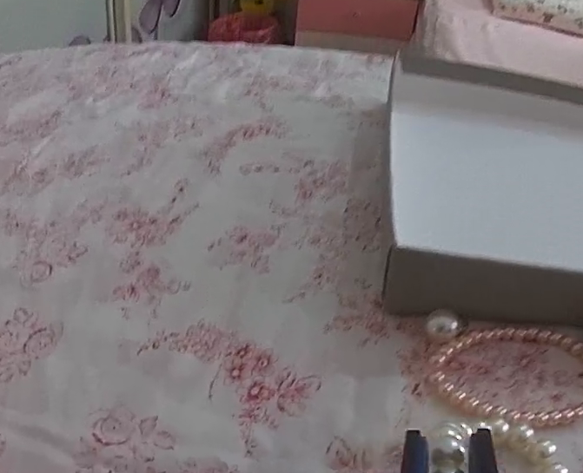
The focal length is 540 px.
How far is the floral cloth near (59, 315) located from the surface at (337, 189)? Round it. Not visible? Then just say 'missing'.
approximately 15 cm
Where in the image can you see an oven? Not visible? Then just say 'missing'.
missing
